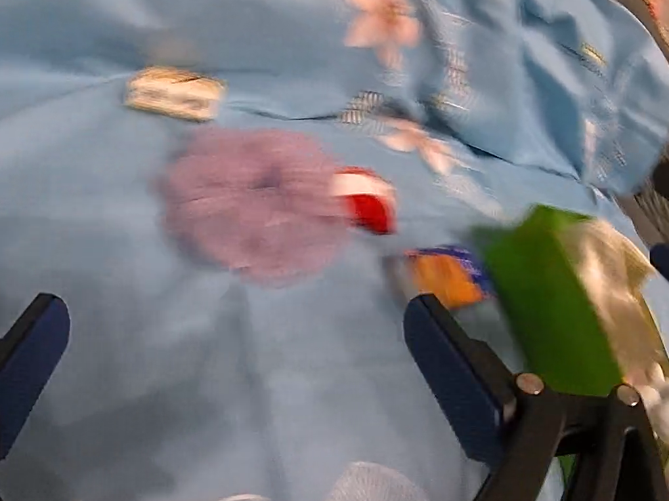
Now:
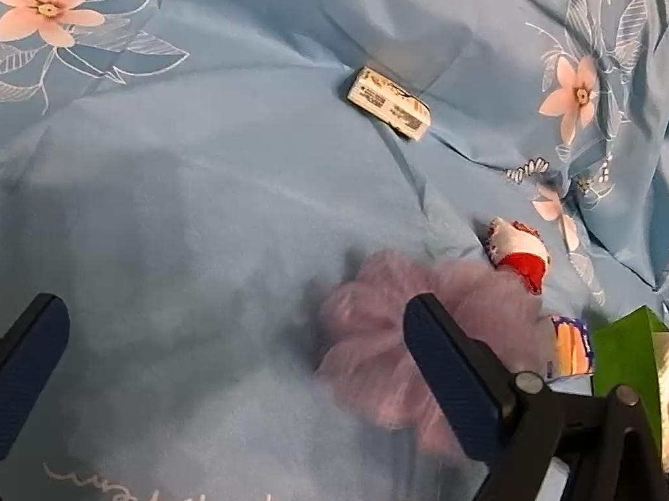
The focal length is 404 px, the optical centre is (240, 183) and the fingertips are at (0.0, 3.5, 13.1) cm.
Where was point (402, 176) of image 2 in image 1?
[199, 161]
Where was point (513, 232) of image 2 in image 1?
[334, 178]
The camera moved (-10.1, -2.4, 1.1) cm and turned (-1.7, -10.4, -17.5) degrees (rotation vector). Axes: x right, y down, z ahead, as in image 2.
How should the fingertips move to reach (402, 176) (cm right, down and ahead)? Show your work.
Same point in image 1: (199, 161)
Lens distortion: too large to triangulate
Estimated depth ≈ 30.5 cm
Right of the camera ≈ 12.9 cm
Down from the camera ≈ -0.6 cm
Offset = (right, down, depth) - fingertips = (12.9, -0.6, 30.5) - (0.0, 3.5, 13.1) = (12.9, -4.1, 17.4) cm
Between the fingers? no
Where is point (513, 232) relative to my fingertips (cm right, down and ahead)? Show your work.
Same point in image 1: (334, 178)
Lens distortion: too large to triangulate
Estimated depth ≈ 26.6 cm
Right of the camera ≈ 21.6 cm
Down from the camera ≈ 3.9 cm
Offset = (right, down, depth) - fingertips = (21.6, 3.9, 26.6) - (0.0, 3.5, 13.1) = (21.6, 0.4, 13.5) cm
Between the fingers? no
